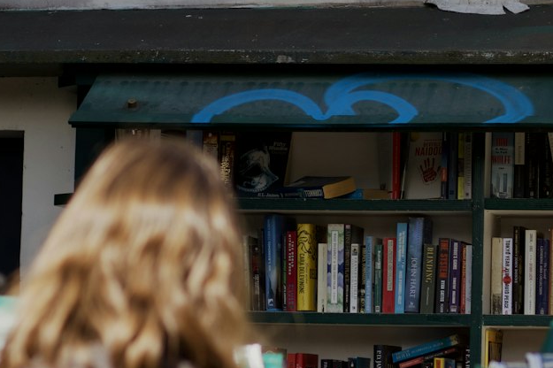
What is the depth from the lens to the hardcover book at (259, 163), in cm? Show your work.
Edges: (262, 130), (262, 195)
Real size parallel to the image plane ≈ 27.8 cm
Size in the image = 195 − 130 = 65 px
Focal length ≈ 1640 px
Depth = focal length × real size ÷ size in the image = 1640 × 27.8 ÷ 65 = 701.4 cm
